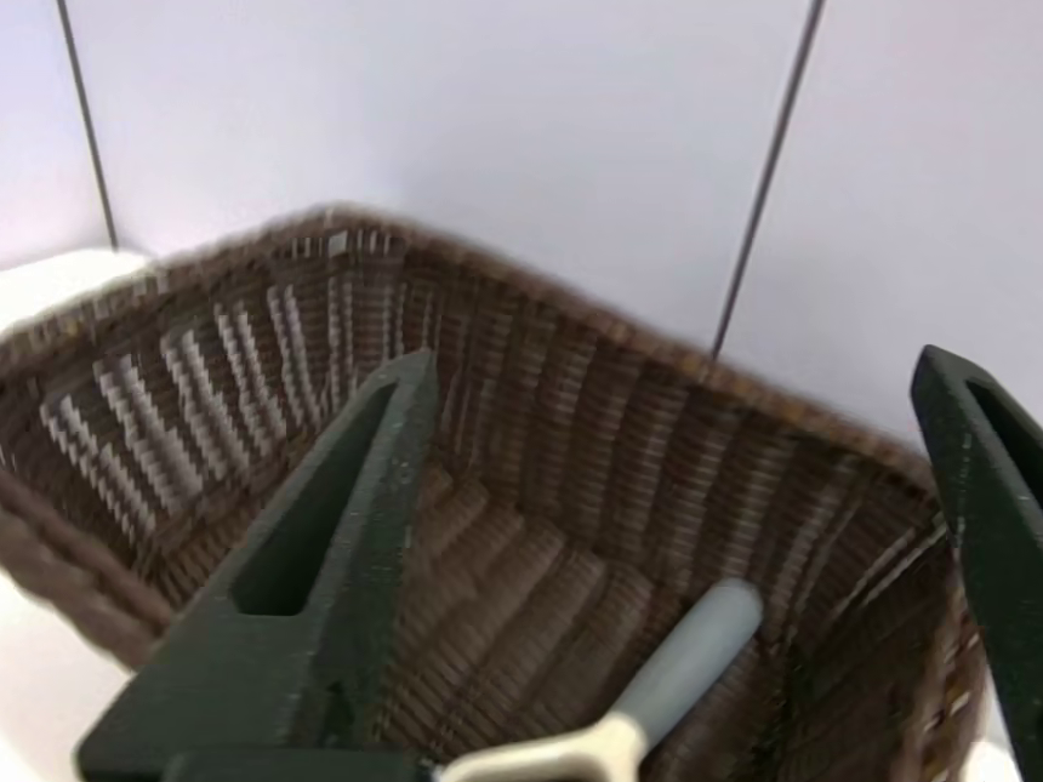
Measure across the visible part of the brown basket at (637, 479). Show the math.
Real span: about 19.0 cm
Edges: (384, 733), (526, 273)
Span in the image = sqrt((526 - 384)^2 + (733 - 273)^2) = 481 px
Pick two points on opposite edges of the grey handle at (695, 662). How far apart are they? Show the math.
Real span: about 2.5 cm
Edges: (667, 638), (716, 680)
Span in the image = sqrt((716 - 667)^2 + (680 - 638)^2) = 65 px
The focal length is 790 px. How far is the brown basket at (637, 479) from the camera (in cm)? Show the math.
Depth = focal length * real span / span in the image = 790 * 19.0 / 481 = 31.2 cm
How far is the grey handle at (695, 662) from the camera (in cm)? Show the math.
Depth = focal length * real span / span in the image = 790 * 2.5 / 65 = 30.4 cm
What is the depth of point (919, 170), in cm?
24.2
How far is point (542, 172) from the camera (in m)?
0.32
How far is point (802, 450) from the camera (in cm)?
29.2
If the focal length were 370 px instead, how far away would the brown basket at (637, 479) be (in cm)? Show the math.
Depth = focal length * real span / span in the image = 370 * 19.0 / 481 = 14.6 cm
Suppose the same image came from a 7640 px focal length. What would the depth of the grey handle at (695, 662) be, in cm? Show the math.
Depth = focal length * real span / span in the image = 7640 * 2.5 / 65 = 293.8 cm
